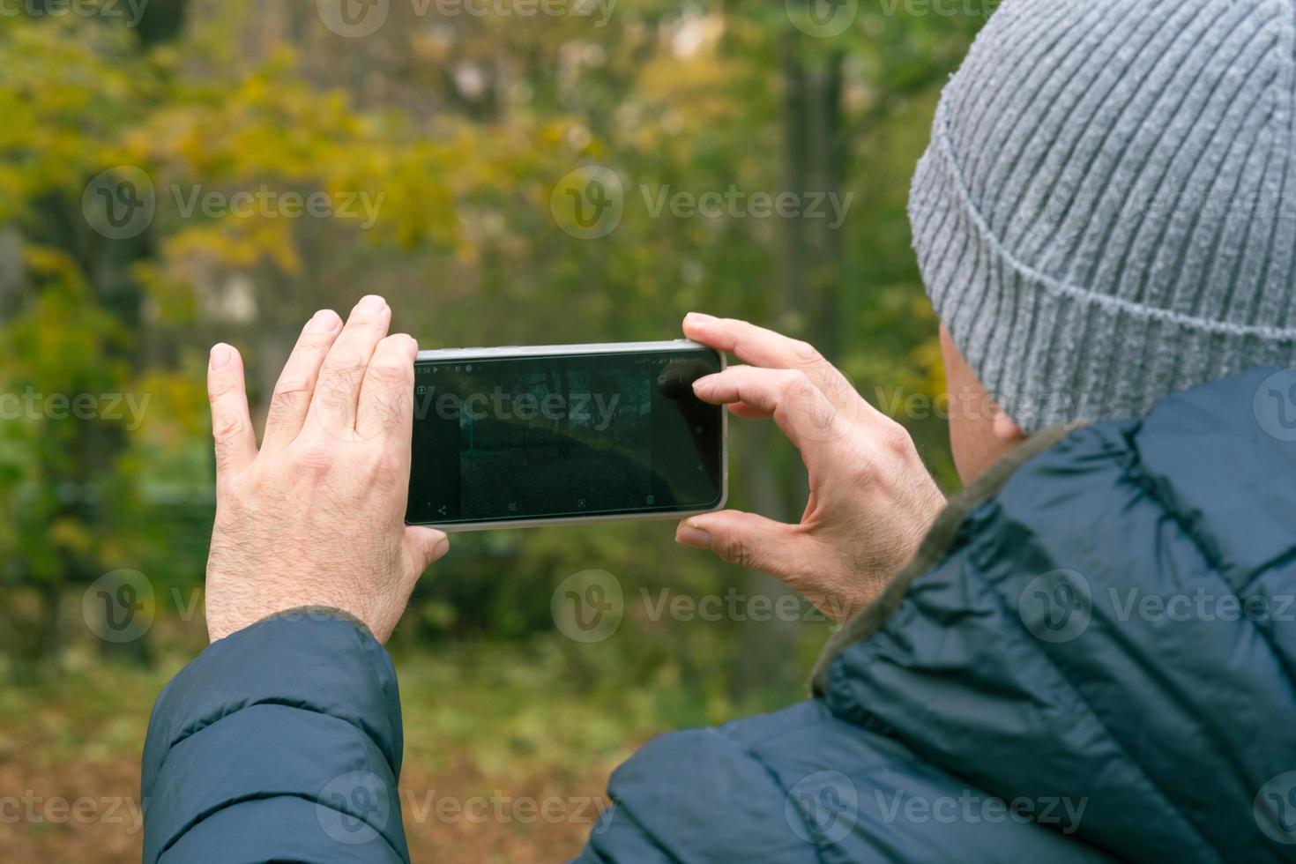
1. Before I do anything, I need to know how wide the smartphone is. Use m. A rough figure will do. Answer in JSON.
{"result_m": 0.08}
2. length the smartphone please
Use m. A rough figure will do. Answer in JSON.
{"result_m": 0.14}
